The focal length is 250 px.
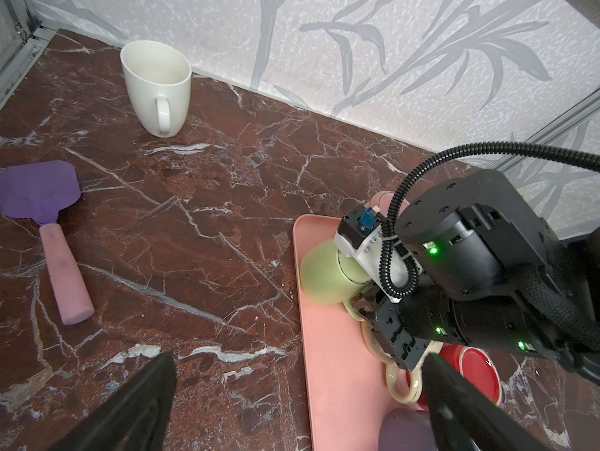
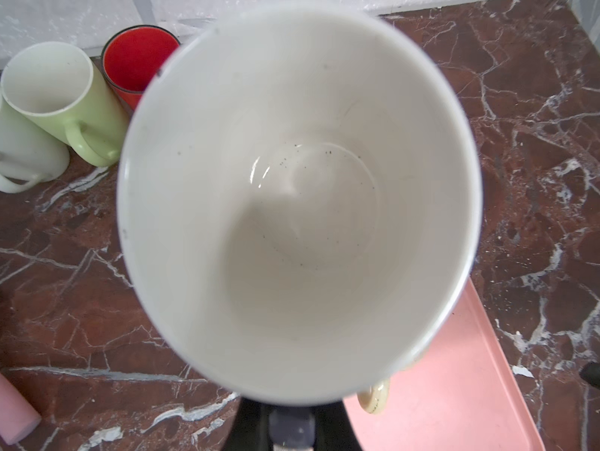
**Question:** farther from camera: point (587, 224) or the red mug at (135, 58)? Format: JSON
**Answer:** {"estimate": "point (587, 224)"}

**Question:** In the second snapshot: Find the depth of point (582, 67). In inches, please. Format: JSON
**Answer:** {"estimate_in": 17.9}

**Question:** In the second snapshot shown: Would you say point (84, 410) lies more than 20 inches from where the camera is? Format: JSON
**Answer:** {"estimate": false}

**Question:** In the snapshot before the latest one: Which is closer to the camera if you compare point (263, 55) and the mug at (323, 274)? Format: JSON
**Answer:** {"estimate": "mug at (323, 274)"}

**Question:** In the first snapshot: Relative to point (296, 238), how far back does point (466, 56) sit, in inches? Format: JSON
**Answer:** {"estimate_in": 5.7}

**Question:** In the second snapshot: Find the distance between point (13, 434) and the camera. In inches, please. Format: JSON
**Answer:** {"estimate_in": 9.6}

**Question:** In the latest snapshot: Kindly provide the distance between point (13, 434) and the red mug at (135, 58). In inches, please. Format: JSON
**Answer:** {"estimate_in": 15.3}

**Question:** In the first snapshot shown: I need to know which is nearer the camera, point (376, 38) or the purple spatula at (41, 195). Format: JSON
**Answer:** {"estimate": "purple spatula at (41, 195)"}

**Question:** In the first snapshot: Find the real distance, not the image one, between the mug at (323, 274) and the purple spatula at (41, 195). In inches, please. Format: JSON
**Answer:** {"estimate_in": 13.3}

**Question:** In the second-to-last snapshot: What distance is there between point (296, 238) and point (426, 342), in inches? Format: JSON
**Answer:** {"estimate_in": 8.7}

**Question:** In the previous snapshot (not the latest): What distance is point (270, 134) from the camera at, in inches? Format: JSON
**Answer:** {"estimate_in": 19.8}

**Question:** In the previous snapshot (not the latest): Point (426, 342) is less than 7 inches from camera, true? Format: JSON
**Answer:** {"estimate": false}

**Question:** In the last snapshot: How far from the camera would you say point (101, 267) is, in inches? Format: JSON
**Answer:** {"estimate_in": 12.1}

